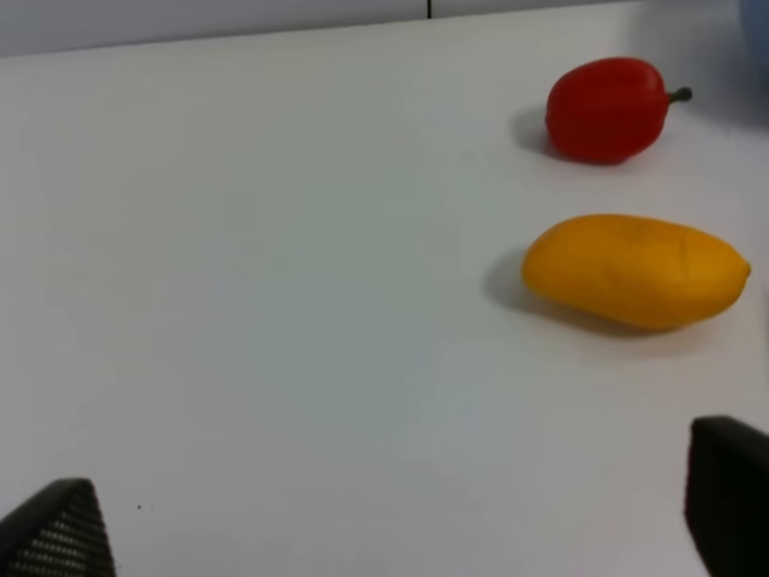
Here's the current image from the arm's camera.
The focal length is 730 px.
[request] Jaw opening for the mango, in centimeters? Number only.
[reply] 6.1
